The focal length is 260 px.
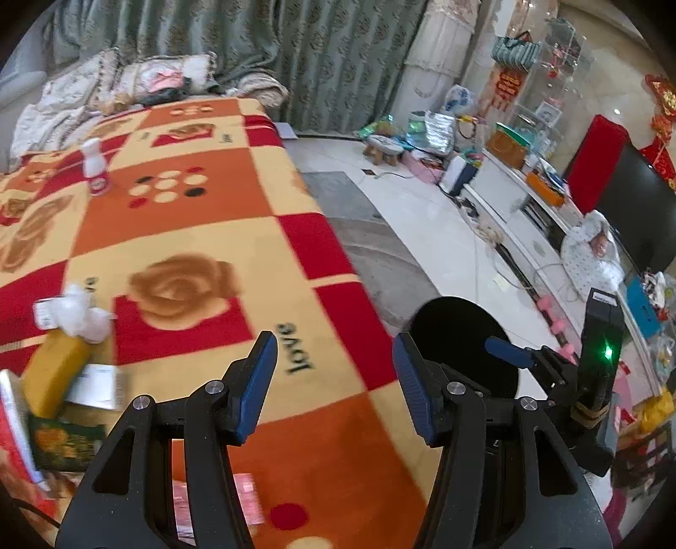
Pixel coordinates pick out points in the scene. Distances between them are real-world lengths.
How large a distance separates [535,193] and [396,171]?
98.5cm

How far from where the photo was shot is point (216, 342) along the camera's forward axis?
230 mm

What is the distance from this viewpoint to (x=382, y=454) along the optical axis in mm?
195

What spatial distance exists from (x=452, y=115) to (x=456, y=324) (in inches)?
76.95

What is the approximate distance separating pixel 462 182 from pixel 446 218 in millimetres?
408

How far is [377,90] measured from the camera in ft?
6.038

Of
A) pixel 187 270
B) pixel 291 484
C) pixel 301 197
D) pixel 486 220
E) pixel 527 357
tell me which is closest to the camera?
pixel 291 484

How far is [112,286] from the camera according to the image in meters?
0.229

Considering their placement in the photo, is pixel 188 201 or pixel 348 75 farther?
pixel 348 75

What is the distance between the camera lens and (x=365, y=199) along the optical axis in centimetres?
137.7

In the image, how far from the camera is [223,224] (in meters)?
0.333

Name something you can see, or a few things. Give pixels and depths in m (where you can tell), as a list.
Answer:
- blanket-covered table (203,236): 0.311 m
- green packet (63,443)
- crumpled white tissue (82,314)
- low white cabinet (528,219): 1.214 m
- white carton (95,386)
- bin (460,338): 0.399 m

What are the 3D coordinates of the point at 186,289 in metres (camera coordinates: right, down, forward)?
(-0.165, 0.014, 0.258)

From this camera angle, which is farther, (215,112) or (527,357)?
(215,112)

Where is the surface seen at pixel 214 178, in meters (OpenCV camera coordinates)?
(-0.210, -0.171, 0.399)

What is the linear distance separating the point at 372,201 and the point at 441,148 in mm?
889

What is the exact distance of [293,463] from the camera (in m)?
0.176

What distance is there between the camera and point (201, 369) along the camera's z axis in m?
0.210
